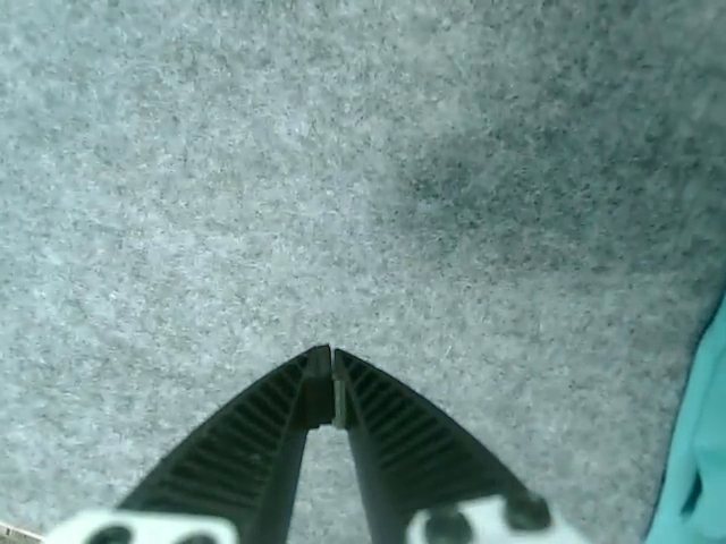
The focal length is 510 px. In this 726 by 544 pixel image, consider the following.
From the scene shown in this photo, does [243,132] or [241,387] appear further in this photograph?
[241,387]

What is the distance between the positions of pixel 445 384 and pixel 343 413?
0.078 m

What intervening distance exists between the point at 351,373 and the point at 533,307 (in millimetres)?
84

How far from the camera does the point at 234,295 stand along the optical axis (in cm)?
18.3

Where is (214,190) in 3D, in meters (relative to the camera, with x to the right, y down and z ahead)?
(-0.049, -0.028, 0.172)

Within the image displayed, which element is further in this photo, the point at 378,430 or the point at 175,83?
the point at 175,83

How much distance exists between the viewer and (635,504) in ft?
0.640

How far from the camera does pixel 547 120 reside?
0.522 ft

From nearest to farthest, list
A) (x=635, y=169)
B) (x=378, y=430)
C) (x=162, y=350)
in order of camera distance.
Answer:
(x=378, y=430)
(x=635, y=169)
(x=162, y=350)

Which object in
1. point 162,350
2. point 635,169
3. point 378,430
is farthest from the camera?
point 162,350

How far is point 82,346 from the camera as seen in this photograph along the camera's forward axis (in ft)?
0.632

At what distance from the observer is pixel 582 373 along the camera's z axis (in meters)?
0.183

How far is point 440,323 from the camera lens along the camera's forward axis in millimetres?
181

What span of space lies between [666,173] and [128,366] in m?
0.198

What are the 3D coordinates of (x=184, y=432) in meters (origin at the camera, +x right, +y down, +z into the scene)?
(-0.069, 0.063, 0.202)

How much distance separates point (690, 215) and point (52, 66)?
209 mm

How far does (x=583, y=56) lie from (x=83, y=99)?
156mm

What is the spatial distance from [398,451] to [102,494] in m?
0.174

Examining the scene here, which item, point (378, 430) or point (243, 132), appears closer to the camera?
point (378, 430)

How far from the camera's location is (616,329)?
17.7 cm

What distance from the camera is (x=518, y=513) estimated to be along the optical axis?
76 millimetres

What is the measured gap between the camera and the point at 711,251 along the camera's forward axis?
6.61 inches

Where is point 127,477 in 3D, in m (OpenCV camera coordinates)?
(-0.095, 0.083, 0.209)
